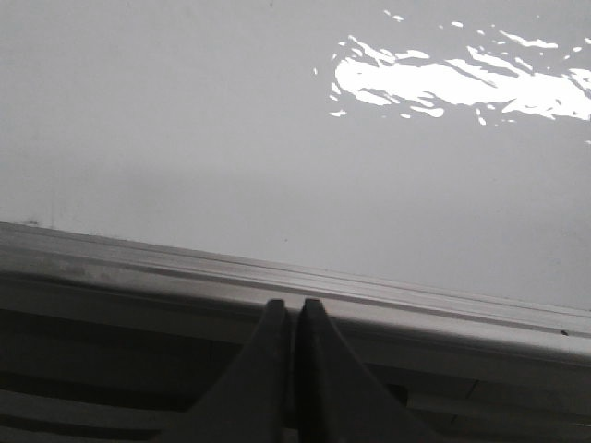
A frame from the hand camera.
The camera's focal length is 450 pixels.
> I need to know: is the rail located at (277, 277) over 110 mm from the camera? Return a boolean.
True
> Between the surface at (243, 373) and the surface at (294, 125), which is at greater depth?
The surface at (294, 125)
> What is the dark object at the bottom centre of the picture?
The gripper's fingertips
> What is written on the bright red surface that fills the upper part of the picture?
The surface is whitish-grey, not red, and no writing is visible
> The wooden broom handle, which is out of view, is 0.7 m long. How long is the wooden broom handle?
The wooden broom handle is 0.7 m long.
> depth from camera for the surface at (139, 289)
~178 mm
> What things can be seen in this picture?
A white surface, a metal edge, dark gripper fingers
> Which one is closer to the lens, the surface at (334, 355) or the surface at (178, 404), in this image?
The surface at (334, 355)
